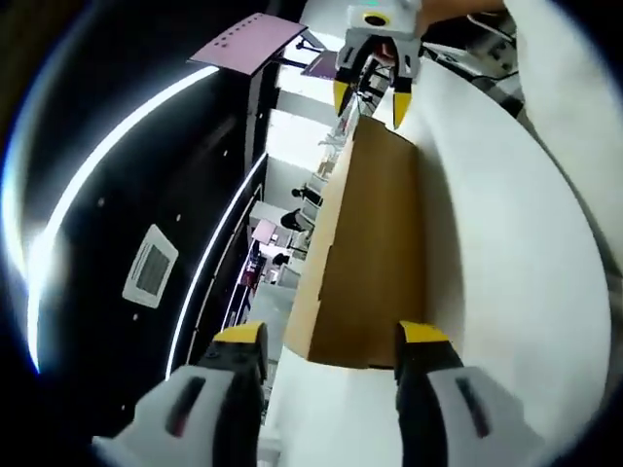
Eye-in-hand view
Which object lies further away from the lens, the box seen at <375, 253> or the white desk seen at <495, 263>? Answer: the box
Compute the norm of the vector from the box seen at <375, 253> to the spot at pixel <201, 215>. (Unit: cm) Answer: approximately 394.6 cm
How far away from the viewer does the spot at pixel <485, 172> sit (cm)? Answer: approximately 13.0 cm
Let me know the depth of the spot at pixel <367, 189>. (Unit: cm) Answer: approximately 18.9 cm
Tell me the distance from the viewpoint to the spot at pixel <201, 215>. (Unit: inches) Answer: approximately 129.9 in
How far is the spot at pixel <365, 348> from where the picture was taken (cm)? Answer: approximately 12.2 cm
